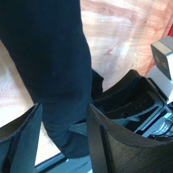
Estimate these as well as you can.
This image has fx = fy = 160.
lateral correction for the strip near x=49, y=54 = Left.
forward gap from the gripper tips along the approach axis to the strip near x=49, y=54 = 3.3 centimetres.
